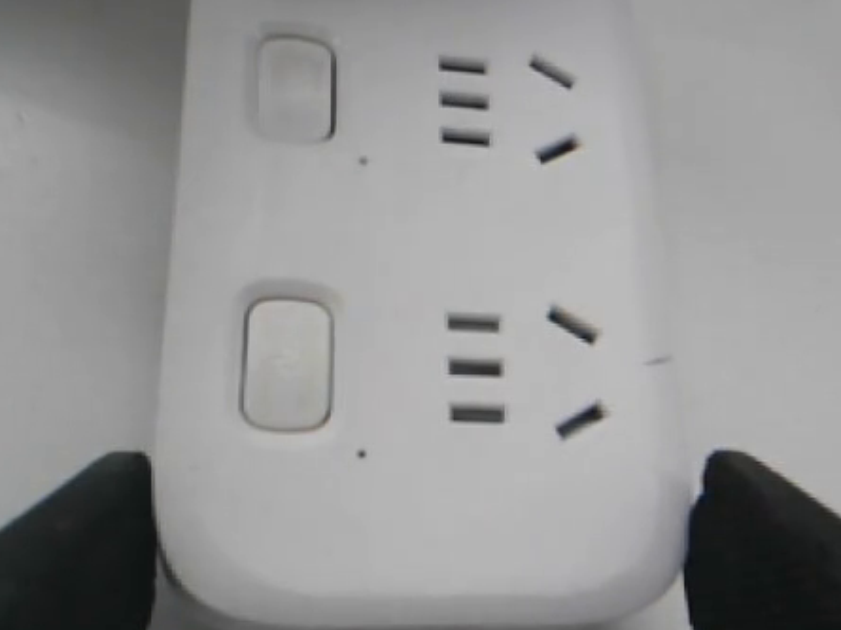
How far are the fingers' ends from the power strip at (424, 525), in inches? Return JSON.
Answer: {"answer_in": 0.7}
